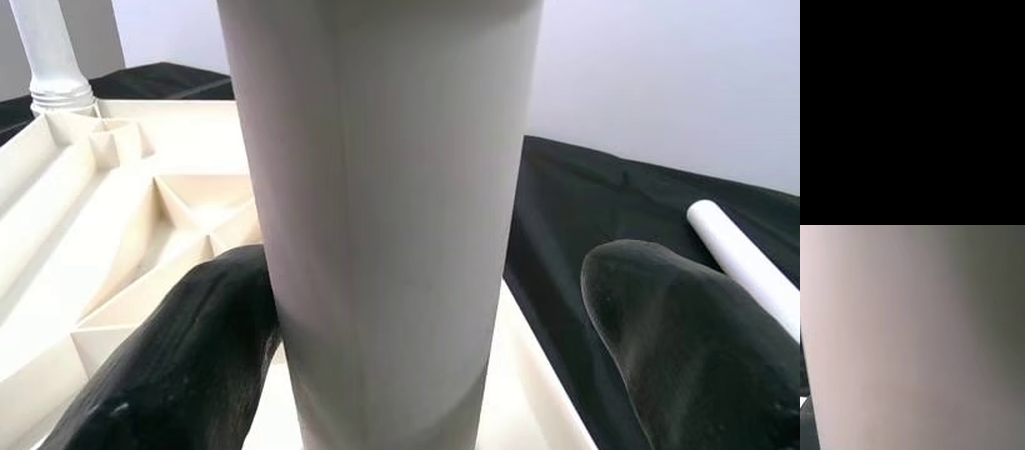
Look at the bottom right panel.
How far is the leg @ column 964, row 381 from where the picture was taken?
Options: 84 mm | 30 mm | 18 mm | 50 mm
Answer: 50 mm
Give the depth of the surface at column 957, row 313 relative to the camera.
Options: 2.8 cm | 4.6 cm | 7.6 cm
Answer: 4.6 cm
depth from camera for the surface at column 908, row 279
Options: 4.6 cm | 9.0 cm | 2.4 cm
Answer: 4.6 cm
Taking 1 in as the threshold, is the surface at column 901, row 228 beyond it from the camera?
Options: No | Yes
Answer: Yes
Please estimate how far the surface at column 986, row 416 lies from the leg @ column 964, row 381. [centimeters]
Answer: 0.6 cm.
